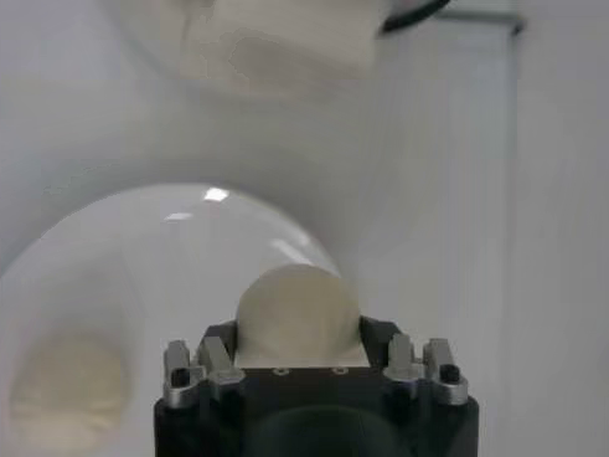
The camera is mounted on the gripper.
The estimated depth of the point at (409, 231) from the camera is 45 cm.
The estimated depth of the plate seen at (68, 286) from the camera is 30 cm.
The estimated depth of the held baozi seen at (298, 314) from the camera is 23 cm.
The estimated depth of the point at (97, 266) from the camera is 31 cm.
